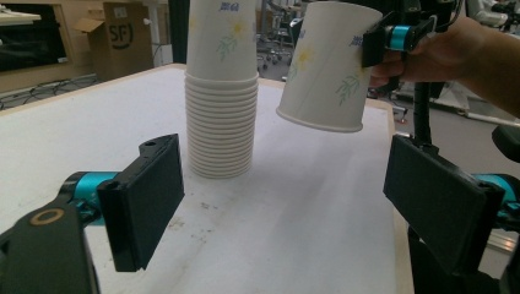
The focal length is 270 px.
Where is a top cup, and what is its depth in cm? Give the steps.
Location: (222, 20)
Opposite edges: (188, 40), (255, 40)
Size in pixels = 255 − 188 = 67 px
Real size ≈ 5.8 cm
Depth = focal length × real size / size in pixels = 270 × 5.8 / 67 = 23.4 cm
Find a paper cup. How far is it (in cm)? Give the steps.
Location: (324, 96)
Opposite edges: (292, 59), (369, 72)
Size in pixels = √((369 − 292)² + (72 − 59)²) = 78 px
Real size ≈ 5.5 cm
Depth = focal length × real size / size in pixels = 270 × 5.5 / 78 = 19.0 cm
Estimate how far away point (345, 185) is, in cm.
28.8
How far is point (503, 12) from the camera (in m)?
2.20
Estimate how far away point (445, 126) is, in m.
2.13
